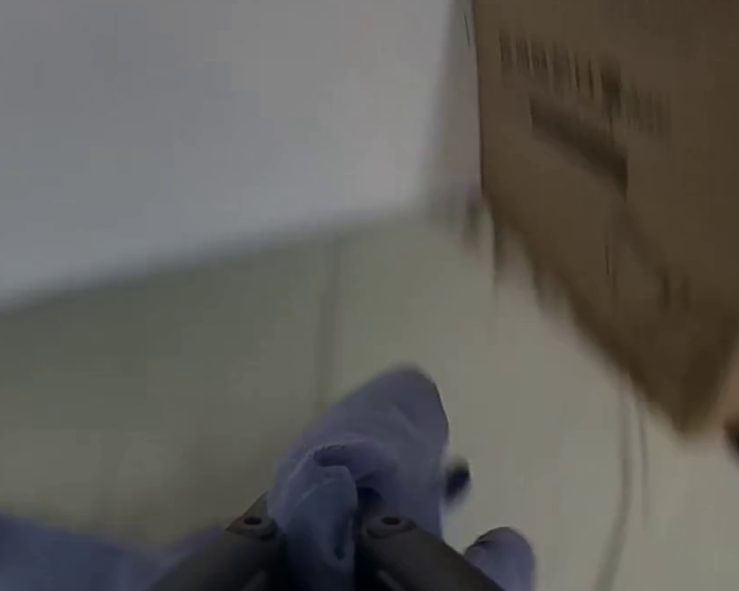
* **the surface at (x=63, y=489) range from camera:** 17 inches
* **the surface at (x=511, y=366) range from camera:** 21 inches
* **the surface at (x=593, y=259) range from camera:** 22 inches
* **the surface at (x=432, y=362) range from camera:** 22 inches
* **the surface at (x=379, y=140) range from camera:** 32 inches
